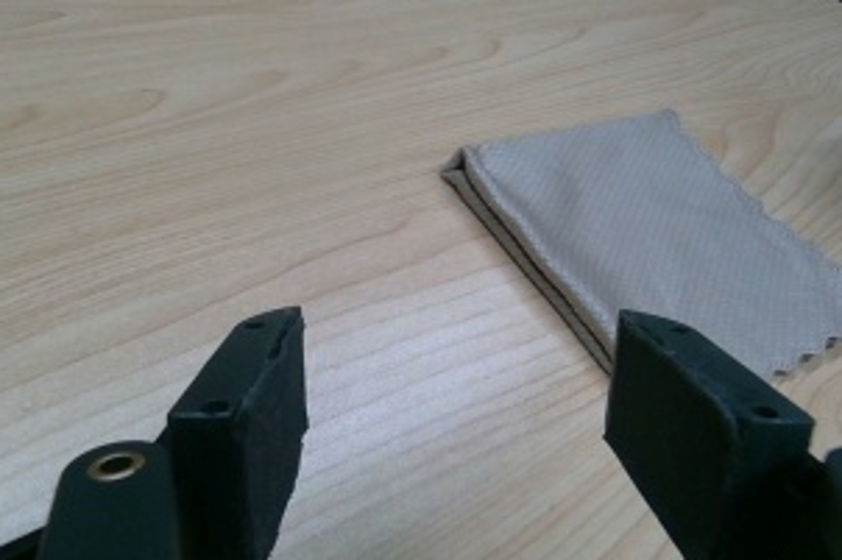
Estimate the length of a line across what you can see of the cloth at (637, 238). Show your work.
Real size ≈ 12.7 cm
Edge pixels: (521, 139), (790, 370)
Apparent size = √((790 - 521)² + (370 - 139)²) = 355 px
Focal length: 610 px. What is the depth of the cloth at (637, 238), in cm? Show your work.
Depth = focal length × real size / apparent size = 610 × 12.7 / 355 = 21.8 cm
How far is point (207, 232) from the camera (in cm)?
18.5
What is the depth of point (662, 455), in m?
0.084
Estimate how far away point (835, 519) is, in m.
0.060
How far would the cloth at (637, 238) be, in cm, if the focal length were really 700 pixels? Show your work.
Depth = focal length × real size / apparent size = 700 × 12.7 / 355 = 25.0 cm
